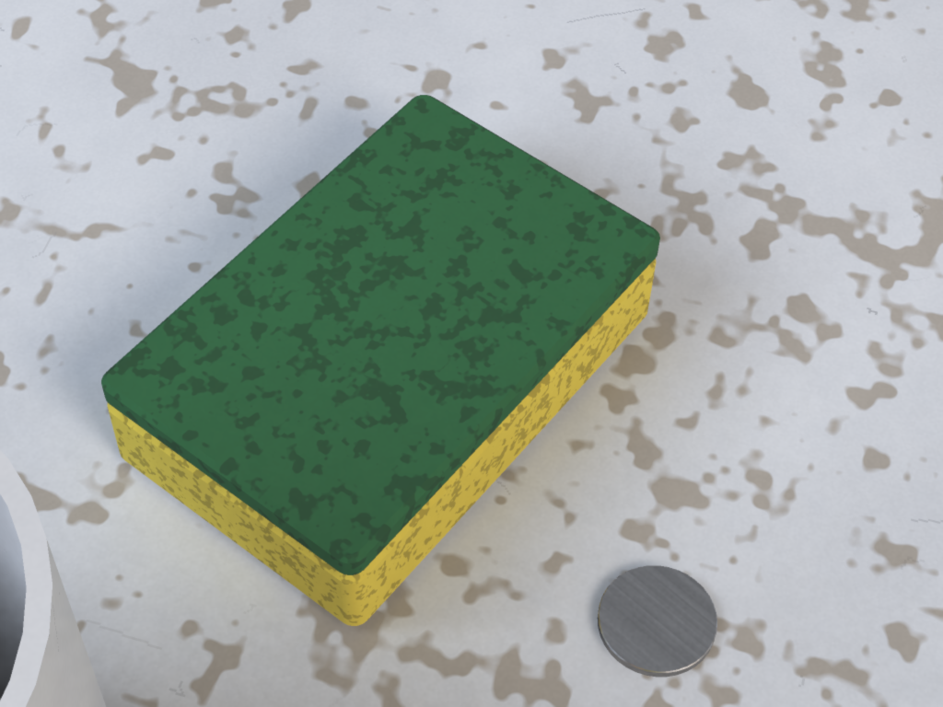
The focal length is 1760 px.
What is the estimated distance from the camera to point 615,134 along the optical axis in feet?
1.226

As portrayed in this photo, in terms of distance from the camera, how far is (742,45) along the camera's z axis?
390 mm

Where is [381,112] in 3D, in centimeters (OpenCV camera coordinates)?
(-1.9, -5.1, 37.6)

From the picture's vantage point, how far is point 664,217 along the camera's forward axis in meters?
0.361

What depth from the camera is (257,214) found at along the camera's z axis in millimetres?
359

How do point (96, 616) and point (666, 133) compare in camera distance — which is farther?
point (666, 133)

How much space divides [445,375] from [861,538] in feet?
0.268

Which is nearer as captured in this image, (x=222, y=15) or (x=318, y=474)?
(x=318, y=474)

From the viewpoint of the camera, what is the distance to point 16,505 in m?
0.210

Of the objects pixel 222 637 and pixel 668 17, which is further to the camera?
pixel 668 17

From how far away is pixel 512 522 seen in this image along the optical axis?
1.044ft

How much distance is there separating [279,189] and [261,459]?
0.085 meters

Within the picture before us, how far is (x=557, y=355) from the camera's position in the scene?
12.28 inches

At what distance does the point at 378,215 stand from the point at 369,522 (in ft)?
0.215

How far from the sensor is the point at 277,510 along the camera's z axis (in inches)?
11.41

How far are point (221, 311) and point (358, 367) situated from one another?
27 mm

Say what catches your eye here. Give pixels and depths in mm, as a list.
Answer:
- sponge (382,353): 308 mm

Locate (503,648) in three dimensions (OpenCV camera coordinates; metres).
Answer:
(0.005, 0.051, 0.304)
